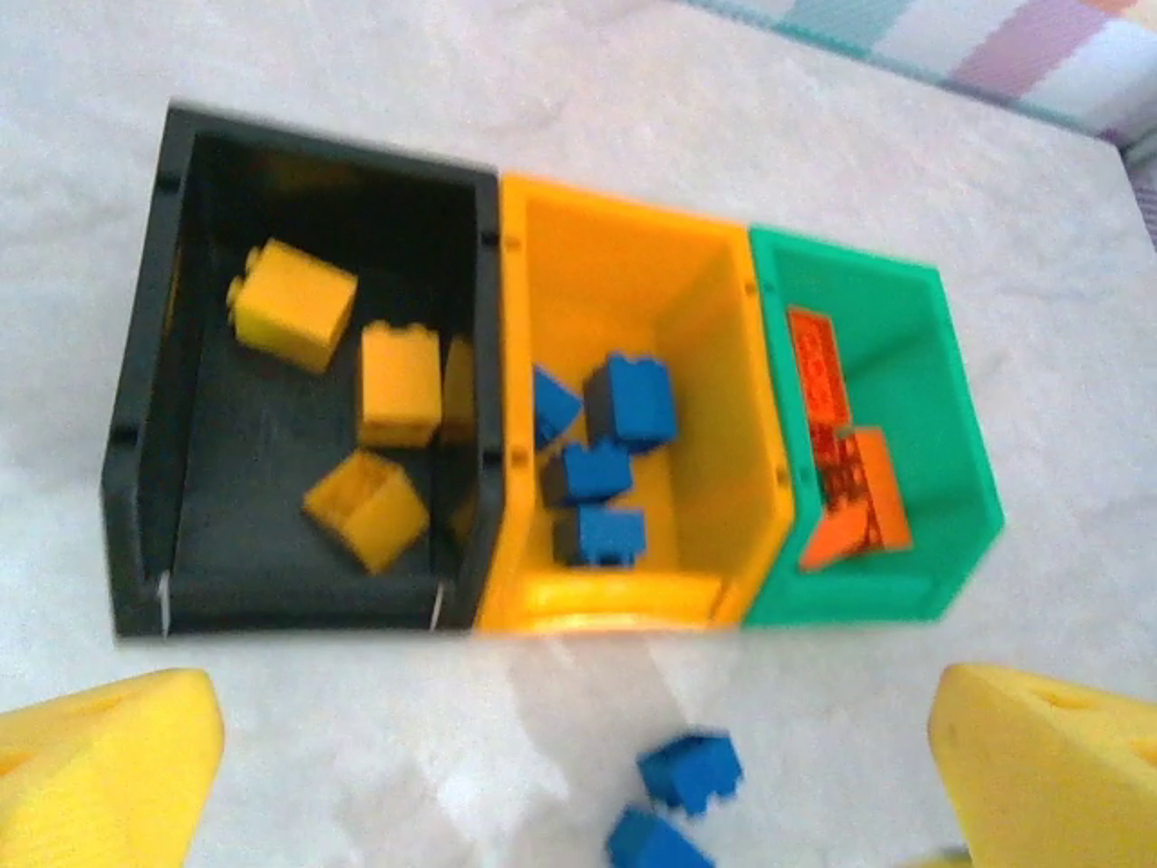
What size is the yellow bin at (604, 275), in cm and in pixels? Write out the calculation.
Real size ≈ 18.2 cm
Opposite edges: (631, 629), (655, 208)
Size in the image = sqrt((655 - 631)^2 + (629 - 208)^2) = 422 px
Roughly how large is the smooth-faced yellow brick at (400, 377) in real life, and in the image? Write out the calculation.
Real size ≈ 4.9 cm
Opposite edges: (400, 330), (400, 445)
Size in the image = 445 - 330 = 115 px
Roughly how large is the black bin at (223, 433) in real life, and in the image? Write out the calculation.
Real size ≈ 17.9 cm
Opposite edges: (301, 134), (301, 626)
Size in the image = 626 - 134 = 492 px
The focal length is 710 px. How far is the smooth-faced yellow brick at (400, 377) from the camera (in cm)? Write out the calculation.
Distance from the camera = focal length * real size / size in the image = 710 * 4.9 / 115 = 30.3 cm
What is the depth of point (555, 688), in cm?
30.9
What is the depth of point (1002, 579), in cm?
42.8
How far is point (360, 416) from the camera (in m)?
0.292
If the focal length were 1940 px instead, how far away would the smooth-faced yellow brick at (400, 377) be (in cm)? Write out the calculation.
Distance from the camera = focal length * real size / size in the image = 1940 * 4.9 / 115 = 82.7 cm
